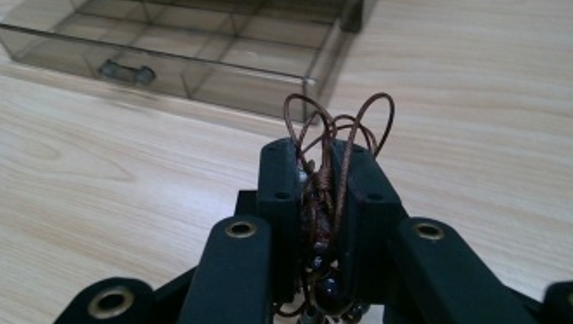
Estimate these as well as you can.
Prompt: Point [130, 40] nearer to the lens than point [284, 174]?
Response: no

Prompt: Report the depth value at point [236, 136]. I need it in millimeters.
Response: Around 200mm.

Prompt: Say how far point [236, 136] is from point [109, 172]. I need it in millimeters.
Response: Straight line: 66mm.

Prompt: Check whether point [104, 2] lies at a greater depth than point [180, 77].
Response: yes

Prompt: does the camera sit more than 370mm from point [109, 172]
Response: no

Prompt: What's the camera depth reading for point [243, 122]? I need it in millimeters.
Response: The camera is 206mm from point [243, 122].

